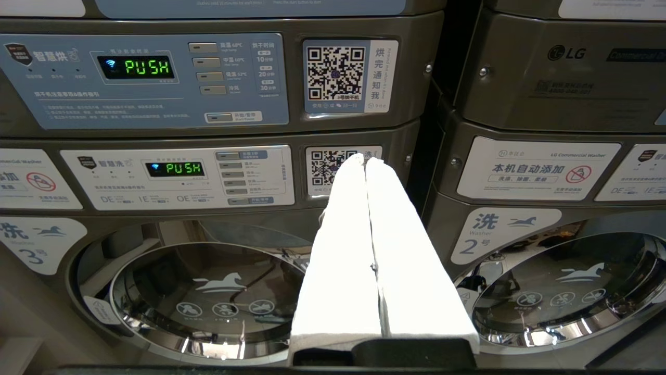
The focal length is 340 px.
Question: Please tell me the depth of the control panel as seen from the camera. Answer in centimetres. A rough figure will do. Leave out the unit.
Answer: 44

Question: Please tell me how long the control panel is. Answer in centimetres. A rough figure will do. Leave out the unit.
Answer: 28

